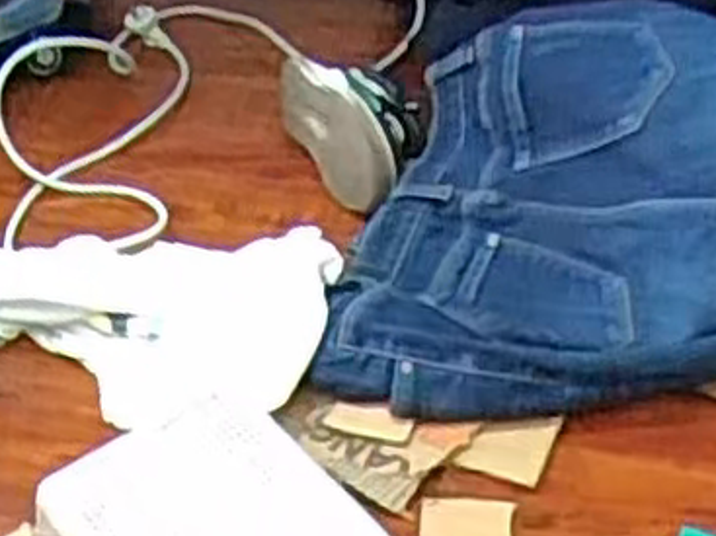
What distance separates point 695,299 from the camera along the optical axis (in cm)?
96.4

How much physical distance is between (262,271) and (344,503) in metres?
0.24

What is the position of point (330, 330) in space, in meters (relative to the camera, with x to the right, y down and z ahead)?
(-0.020, 0.045, 0.977)

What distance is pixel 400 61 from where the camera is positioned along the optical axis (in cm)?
128.3

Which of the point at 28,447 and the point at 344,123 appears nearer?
the point at 28,447

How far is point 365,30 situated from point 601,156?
455 millimetres

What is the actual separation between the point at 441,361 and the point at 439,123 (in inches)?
11.19

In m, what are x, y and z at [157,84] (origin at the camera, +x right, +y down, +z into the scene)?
(-0.214, -0.195, 1.413)

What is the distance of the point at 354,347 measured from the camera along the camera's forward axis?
37.96 inches

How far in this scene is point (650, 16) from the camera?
109.4 centimetres

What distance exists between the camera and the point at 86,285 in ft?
3.47

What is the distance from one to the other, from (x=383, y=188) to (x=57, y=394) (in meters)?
0.33

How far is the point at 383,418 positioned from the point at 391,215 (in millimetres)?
200

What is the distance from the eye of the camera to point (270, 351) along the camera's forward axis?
95.9 centimetres

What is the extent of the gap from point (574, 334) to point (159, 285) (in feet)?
1.07

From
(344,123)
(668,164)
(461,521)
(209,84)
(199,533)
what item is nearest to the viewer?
(199,533)

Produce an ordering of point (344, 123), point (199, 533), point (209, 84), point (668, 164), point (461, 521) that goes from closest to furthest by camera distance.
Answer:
point (199, 533) < point (461, 521) < point (668, 164) < point (344, 123) < point (209, 84)

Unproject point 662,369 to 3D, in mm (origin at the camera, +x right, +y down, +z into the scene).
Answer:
(211, 70, 952)

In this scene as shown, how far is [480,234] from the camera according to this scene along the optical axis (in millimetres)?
1048

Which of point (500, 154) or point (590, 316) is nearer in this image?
point (590, 316)

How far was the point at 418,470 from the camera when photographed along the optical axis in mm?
930

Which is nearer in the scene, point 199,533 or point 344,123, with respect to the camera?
point 199,533

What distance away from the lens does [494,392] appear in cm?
93.9
